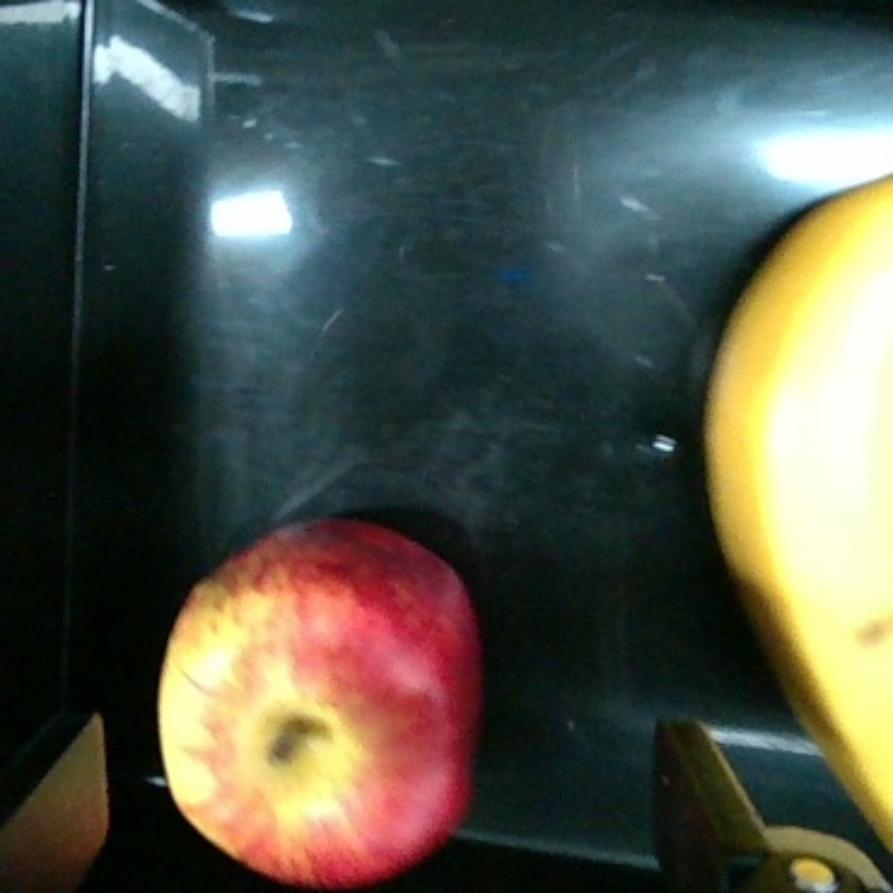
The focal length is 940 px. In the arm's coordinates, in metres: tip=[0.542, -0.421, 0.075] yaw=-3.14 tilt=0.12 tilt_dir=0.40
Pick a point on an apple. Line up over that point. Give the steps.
Apple: pixel (324, 703)
Going straight down, the gripper lands at: (388, 742)
Offset right in the image ≈ -0.012 m
Offset up in the image ≈ 0.007 m
Image right, in the arm's axes = (cos(yaw), sin(yaw)) = (cos(-3.14), sin(-3.14)) = (-1.000, -0.002)
Image up, in the arm's axes = (-sin(yaw), cos(yaw)) = (0.002, -1.000)
Move = offset right × image right + offset up × image up = -0.012 × (-1.000, -0.002) + 0.007 × (0.002, -1.000) = (0.012, -0.007) m
New position = tip + move = (0.542, -0.421) + (0.012, -0.007) = (0.554, -0.428) m
Length of the move = √(0.012² + (-0.007)²) = 0.014 m
Lined up before the move (within 0.02 m)? 0.014 < 0.02, so yes
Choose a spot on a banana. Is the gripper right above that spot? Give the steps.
Banana: pixel (853, 553)
Going straight down, the gripper lands at: (388, 742)
Offset right in the image ≈ 0.090 m
Offset up in the image ≈ 0.030 m
Image right, in the arm's axes = (cos(yaw), sin(yaw)) = (cos(-3.14), sin(-3.14)) = (-1.000, -0.002)
Image up, in the arm's axes = (-sin(yaw), cos(yaw)) = (0.002, -1.000)
Move = offset right × image right + offset up × image up = 0.090 × (-1.000, -0.002) + 0.030 × (0.002, -1.000) = (-0.090, -0.030) m
New position = tip + move = (0.542, -0.421) + (-0.090, -0.030) = (0.452, -0.451) m
Length of the move = √((-0.090)² + (-0.030)²) = 0.095 m
Lined up (within 0.02 m)? 0.095 ≥ 0.02, so no
